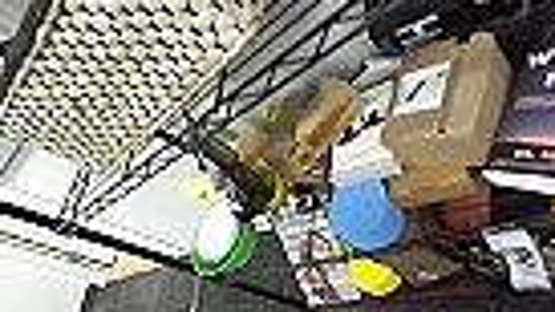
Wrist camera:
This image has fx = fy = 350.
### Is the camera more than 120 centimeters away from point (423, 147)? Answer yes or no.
no

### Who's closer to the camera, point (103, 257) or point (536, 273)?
point (536, 273)

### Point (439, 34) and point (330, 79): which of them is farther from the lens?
point (330, 79)

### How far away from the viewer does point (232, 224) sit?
87.8 centimeters

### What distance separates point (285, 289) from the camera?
154.2 centimeters

